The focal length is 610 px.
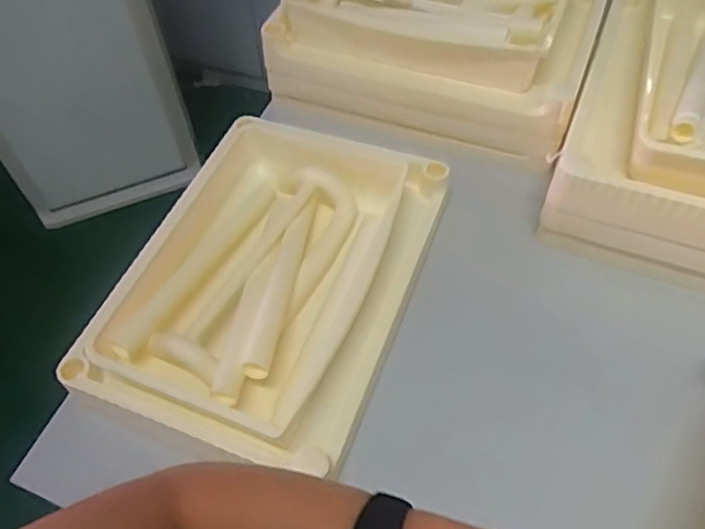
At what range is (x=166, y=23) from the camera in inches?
67.13

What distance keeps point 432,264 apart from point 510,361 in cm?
17.5

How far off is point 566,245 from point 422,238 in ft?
0.63

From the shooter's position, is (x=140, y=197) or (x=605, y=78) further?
(x=140, y=197)

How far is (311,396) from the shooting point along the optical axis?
679 millimetres

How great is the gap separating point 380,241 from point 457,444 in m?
0.32

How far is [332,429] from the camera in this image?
2.161 feet

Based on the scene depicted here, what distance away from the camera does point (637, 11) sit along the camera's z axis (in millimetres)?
917

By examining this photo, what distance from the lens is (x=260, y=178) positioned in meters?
0.83

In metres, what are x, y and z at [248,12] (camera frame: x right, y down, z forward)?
(-0.312, -0.753, 1.798)

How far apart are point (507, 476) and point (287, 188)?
494 millimetres

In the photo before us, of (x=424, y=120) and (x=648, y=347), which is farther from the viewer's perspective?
(x=424, y=120)

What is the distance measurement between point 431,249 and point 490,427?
259mm

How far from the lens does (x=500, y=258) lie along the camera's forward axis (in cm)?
84.2

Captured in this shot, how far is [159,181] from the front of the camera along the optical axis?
77.91 inches

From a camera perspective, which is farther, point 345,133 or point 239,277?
point 345,133

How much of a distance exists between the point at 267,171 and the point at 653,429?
0.61 metres

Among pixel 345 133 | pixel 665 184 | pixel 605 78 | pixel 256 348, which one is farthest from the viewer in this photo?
pixel 345 133

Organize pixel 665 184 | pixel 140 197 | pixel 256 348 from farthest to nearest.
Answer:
pixel 140 197, pixel 665 184, pixel 256 348

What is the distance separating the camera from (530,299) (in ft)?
2.77

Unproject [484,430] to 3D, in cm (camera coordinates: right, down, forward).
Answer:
(18.1, 23.0, 84.9)

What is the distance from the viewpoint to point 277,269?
2.389 ft

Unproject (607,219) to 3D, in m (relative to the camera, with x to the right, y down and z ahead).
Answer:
(0.310, -0.054, 0.755)
